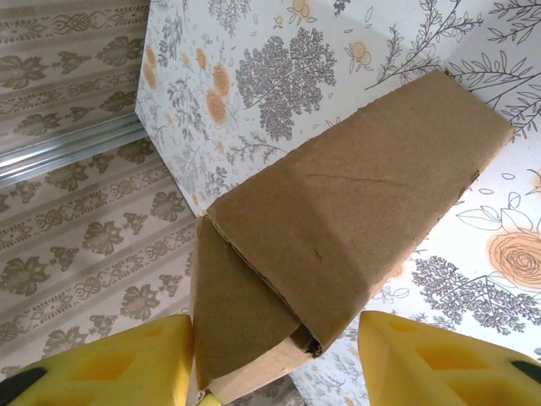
The real-world width of the paper box is close to 50 mm.
Relative to the camera, the paper box sits at a depth of 96 mm.
